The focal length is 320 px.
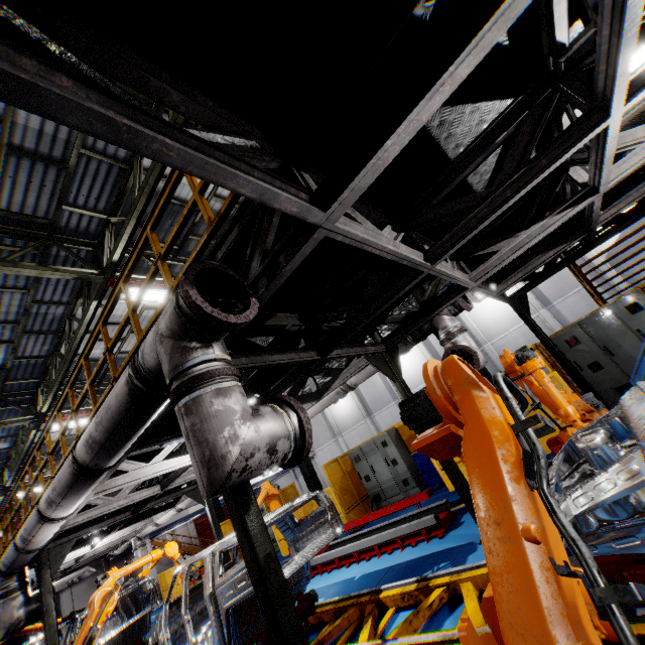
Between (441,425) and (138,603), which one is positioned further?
(138,603)

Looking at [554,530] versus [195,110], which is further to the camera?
[195,110]

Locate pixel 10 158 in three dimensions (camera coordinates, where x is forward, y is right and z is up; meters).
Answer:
(5.84, -5.65, 2.97)

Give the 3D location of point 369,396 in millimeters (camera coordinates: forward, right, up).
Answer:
(29156, 4237, -6697)

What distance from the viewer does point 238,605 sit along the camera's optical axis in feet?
15.8

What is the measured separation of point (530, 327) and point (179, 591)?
72.0 feet

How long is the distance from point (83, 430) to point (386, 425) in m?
25.6

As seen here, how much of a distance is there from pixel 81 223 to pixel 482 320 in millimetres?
23559

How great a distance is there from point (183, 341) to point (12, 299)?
9.08m

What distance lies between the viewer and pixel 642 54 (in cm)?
304

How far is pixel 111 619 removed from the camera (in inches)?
439

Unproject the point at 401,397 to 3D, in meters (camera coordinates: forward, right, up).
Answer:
(5.96, 1.46, -1.39)

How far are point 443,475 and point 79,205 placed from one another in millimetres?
11268

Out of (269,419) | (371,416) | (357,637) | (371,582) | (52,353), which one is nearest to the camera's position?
(269,419)

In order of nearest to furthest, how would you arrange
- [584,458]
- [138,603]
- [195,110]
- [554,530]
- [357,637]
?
[554,530]
[195,110]
[584,458]
[357,637]
[138,603]

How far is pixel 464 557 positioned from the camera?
4.93 meters

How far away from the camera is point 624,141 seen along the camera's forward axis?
13.9ft

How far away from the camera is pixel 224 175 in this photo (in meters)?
1.54

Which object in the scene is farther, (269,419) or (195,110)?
(269,419)

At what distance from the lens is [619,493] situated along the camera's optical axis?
6.97 ft

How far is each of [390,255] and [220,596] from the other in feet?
17.7

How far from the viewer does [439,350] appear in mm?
25297

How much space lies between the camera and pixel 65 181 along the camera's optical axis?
6.50m
